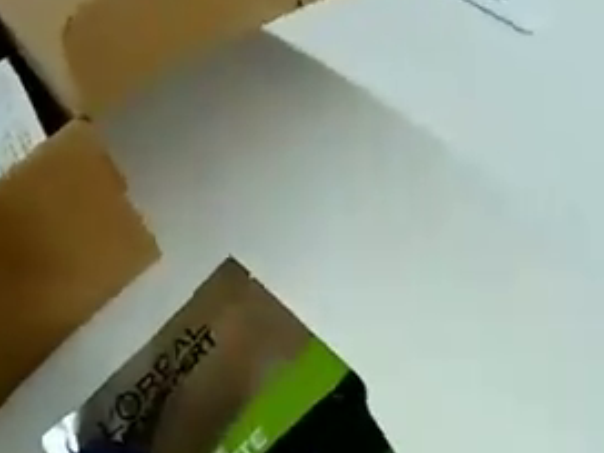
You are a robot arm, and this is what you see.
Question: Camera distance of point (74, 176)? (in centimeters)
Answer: ~14.0 centimeters

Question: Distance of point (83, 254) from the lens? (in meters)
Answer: ~0.166 meters

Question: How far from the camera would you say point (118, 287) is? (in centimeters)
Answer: ~19.7 centimeters

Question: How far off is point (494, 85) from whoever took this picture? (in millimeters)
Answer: ~257 millimeters

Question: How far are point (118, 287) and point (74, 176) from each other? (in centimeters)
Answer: ~7.2 centimeters

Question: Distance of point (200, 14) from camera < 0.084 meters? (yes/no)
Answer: no

